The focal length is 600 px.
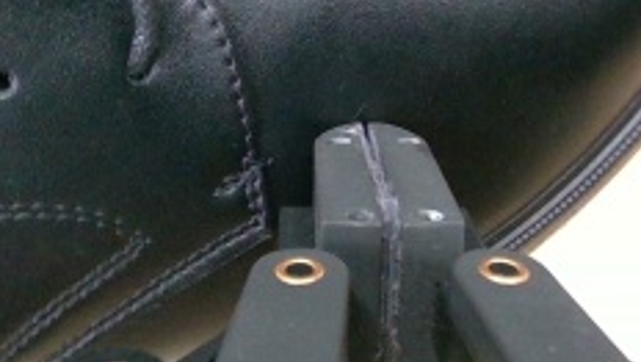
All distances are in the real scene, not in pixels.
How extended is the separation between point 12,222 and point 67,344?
0.030m

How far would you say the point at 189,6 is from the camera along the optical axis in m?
0.106

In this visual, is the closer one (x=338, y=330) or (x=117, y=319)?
(x=338, y=330)

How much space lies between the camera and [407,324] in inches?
3.21

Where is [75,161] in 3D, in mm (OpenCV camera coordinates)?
(-46, -4, 111)

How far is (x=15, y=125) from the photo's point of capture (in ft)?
0.354

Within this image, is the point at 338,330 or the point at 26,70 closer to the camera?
the point at 338,330

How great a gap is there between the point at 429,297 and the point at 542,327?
0.020 m

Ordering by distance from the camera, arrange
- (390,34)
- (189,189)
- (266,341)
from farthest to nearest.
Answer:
1. (189,189)
2. (390,34)
3. (266,341)

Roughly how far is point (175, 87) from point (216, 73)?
11 mm

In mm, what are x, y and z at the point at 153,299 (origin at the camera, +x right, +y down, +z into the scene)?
(-29, 21, 106)

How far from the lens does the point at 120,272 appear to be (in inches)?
4.75

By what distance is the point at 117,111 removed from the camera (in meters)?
0.109

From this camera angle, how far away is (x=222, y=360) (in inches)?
2.30

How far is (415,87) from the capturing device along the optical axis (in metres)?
0.100

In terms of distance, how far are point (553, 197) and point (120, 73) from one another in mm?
87

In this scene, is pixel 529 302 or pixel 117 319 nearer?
pixel 529 302

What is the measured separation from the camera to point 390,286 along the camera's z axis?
8.1 cm

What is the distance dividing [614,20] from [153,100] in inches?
3.37

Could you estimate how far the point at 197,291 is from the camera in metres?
0.108

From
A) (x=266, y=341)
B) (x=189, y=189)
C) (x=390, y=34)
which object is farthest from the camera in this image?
(x=189, y=189)

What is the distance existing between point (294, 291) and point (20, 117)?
0.069 m

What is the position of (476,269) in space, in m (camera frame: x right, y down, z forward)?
(0.019, 0.010, 0.073)
